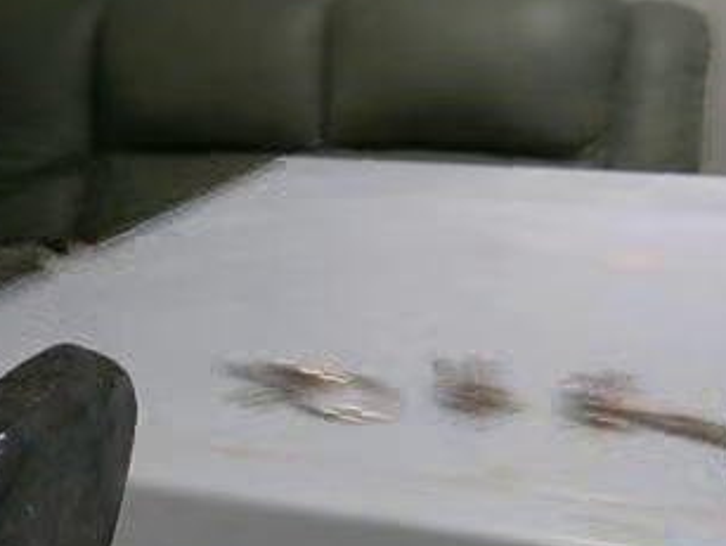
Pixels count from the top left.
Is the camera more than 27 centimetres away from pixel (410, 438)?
yes
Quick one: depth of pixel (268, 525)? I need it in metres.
It's about 0.361 metres away.
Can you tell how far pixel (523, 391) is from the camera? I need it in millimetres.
469 millimetres, roughly.
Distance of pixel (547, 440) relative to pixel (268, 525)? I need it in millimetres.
Approximately 132 millimetres.
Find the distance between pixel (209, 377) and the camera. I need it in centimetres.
47.8 centimetres, roughly.
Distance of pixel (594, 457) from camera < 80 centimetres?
yes
